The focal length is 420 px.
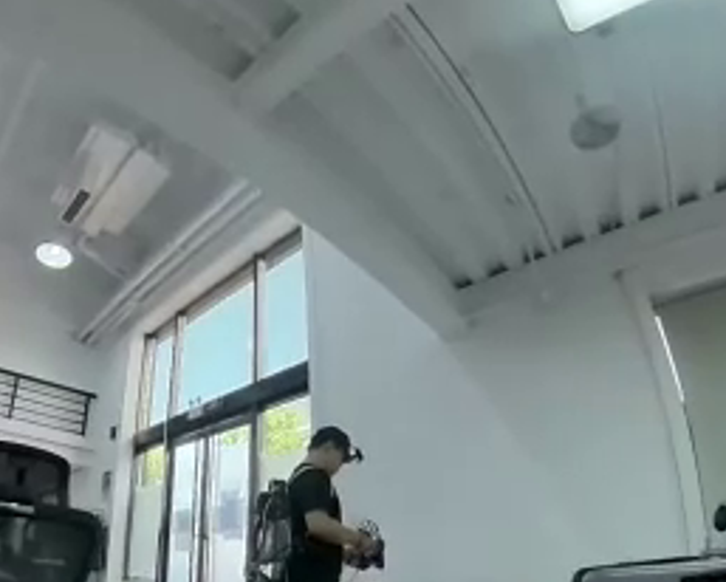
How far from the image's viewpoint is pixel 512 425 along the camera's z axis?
2484mm

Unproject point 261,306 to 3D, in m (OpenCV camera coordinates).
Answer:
(-1.094, 0.143, 4.713)

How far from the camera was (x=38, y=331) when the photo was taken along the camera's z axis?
5381 mm

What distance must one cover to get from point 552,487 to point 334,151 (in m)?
1.985

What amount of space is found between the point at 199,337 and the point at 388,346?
3104mm

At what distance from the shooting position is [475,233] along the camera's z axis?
259.5 cm

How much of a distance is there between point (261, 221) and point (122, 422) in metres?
3.278

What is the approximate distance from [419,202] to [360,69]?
2.613ft

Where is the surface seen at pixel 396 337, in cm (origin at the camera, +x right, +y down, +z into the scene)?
(24.8, 32.7, 320.8)

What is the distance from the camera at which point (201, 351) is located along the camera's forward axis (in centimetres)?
512.6

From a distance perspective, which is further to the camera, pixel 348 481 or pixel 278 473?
pixel 278 473

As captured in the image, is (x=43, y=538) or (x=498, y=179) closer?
(x=43, y=538)

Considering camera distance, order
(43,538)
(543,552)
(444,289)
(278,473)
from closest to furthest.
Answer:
(43,538), (543,552), (444,289), (278,473)

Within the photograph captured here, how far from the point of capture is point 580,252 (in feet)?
8.914

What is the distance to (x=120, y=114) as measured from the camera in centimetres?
448.2

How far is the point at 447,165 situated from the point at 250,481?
10.454 ft

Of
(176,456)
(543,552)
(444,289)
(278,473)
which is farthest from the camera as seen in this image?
(176,456)

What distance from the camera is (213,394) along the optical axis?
15.164 feet

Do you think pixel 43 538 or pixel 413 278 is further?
pixel 413 278

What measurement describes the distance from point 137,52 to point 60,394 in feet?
19.642

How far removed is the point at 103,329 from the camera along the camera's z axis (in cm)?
582.4

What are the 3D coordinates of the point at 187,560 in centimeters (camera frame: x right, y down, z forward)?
(-176.4, 287.0, 367.1)

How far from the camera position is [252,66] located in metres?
1.576
